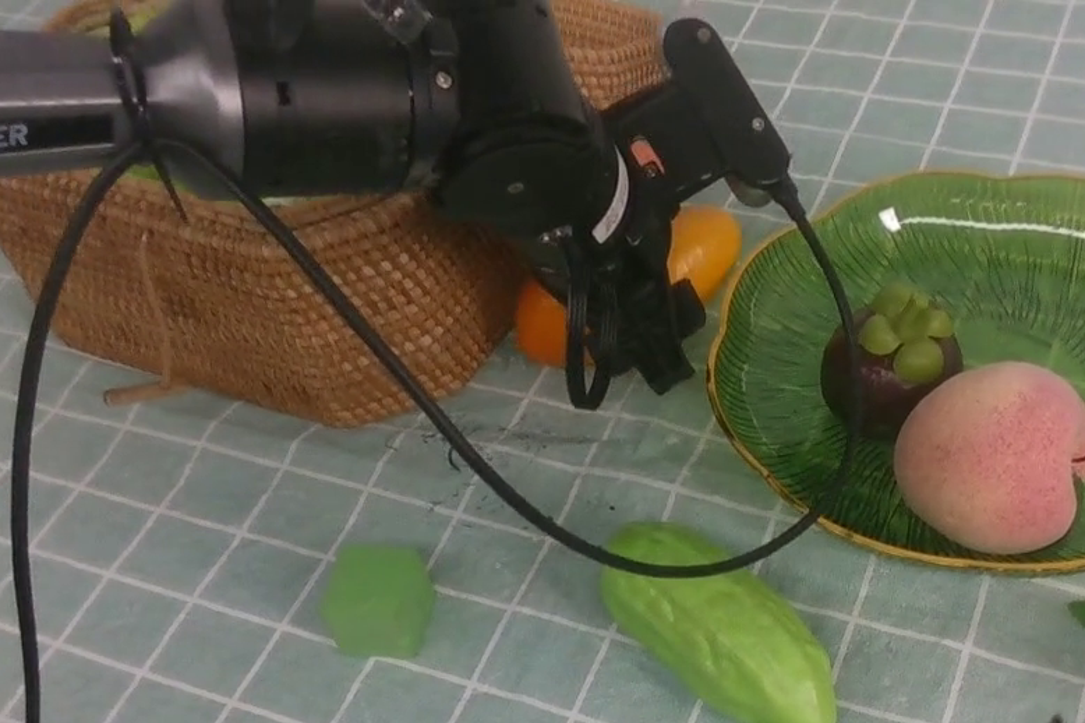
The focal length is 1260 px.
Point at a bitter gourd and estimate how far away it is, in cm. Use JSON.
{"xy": [714, 625], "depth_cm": 49.3}
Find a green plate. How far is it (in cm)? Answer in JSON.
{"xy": [1080, 288], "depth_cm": 62.3}
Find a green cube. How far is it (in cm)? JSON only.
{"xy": [380, 595], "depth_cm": 52.7}
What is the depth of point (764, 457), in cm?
57.9
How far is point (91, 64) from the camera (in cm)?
36.8
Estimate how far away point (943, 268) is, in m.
0.64
